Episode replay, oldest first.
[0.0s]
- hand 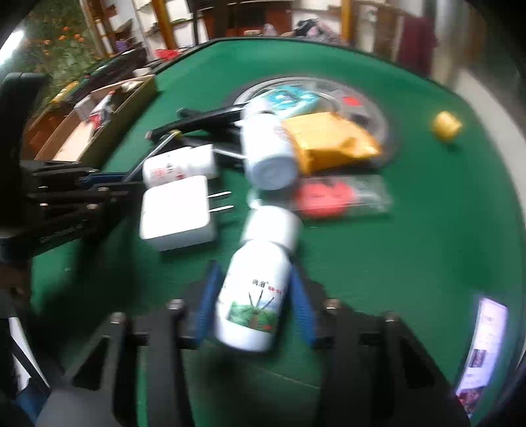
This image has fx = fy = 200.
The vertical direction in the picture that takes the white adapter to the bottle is down.
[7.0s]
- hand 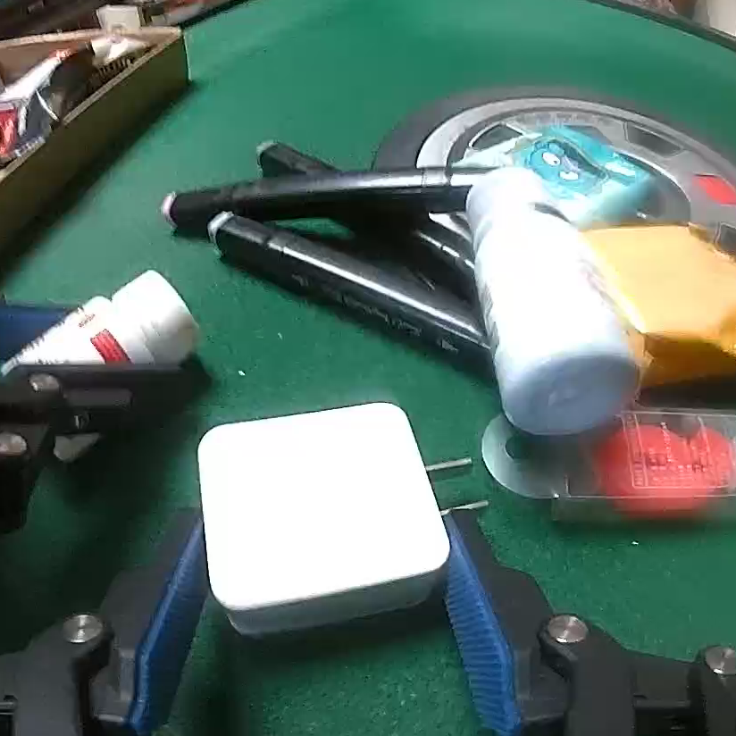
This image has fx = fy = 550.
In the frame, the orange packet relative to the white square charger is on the right.
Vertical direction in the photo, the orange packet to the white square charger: down.
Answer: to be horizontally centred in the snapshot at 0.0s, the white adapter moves right.
